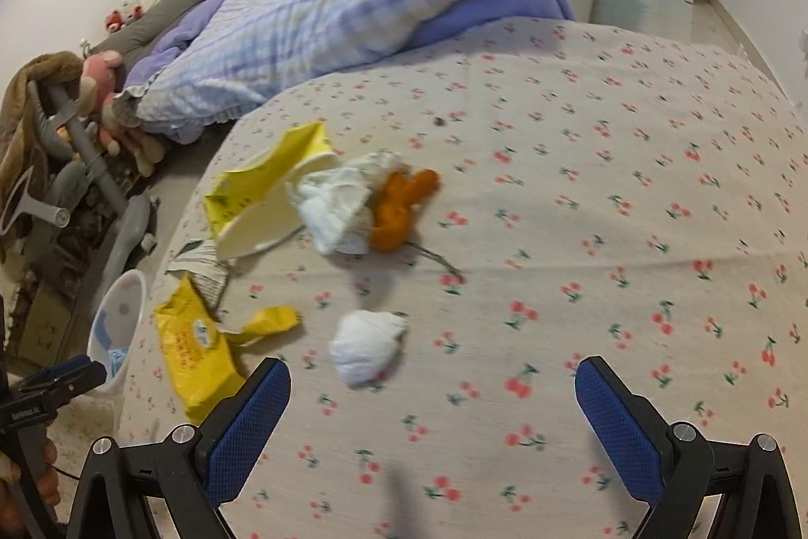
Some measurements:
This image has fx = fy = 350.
To drag a selection box from the center of the crumpled wrapper to the center of the tissue ball in top-origin pixel coordinates, would the y displacement be negative or positive?
=> Positive.
In a Cartesian frame with y pointing up over the image, would subtracting the y of the tissue ball from the y of the crumpled wrapper give a positive or negative number?
=> Positive.
